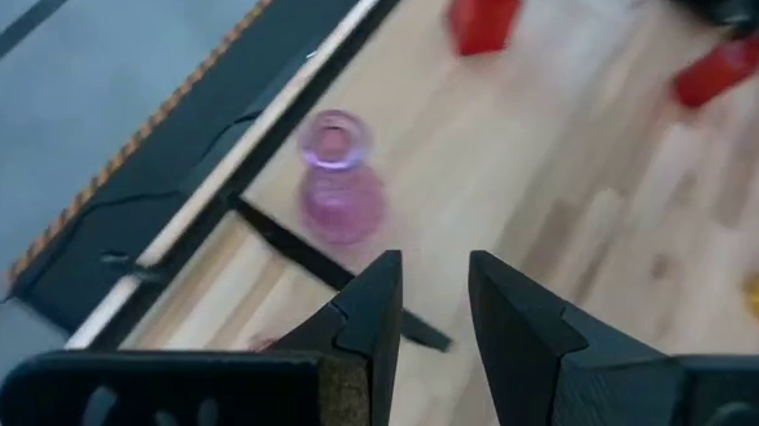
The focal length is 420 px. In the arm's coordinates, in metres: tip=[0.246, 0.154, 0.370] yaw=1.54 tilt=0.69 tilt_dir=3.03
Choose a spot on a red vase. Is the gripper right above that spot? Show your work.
Red vase: pixel (485, 5)
Spot straight below the gripper: (390, 325)
Error right in the image ≈ 0.069 m
Error up in the image ≈ 0.248 m
Image right, in the arm's axes = (cos(yaw), sin(yaw)) = (cos(1.54), sin(1.54)) = (0.031, 1.000)
Image up, in the arm's axes = (-sin(yaw), cos(yaw)) = (-1.000, 0.031)
Move = error right × image right + error up × image up = 0.069 × (0.031, 1.000) + 0.248 × (-1.000, 0.031) = (-0.246, 0.077) m
New position = tip + move = (0.246, 0.154) + (-0.246, 0.077) = (0.000, 0.231) m
Length of the move = √((-0.246)² + 0.077²) = 0.258 m
Lined up (within 0.02 m)? 0.258 ≥ 0.02, so no
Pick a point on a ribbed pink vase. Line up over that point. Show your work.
Ribbed pink vase: pixel (343, 203)
Spot straight below the gripper: (390, 325)
Error right in the image ≈ -0.039 m
Error up in the image ≈ 0.070 m
Image right, in the arm's axes = (cos(yaw), sin(yaw)) = (cos(1.54), sin(1.54)) = (0.031, 1.000)
Image up, in the arm's axes = (-sin(yaw), cos(yaw)) = (-1.000, 0.031)
Move = error right × image right + error up × image up = -0.039 × (0.031, 1.000) + 0.070 × (-1.000, 0.031) = (-0.071, -0.037) m
New position = tip + move = (0.246, 0.154) + (-0.071, -0.037) = (0.175, 0.117) m
Length of the move = √((-0.071)² + (-0.037)²) = 0.080 m
Already lined up (within 0.02 m)? 0.080 ≥ 0.02, so no
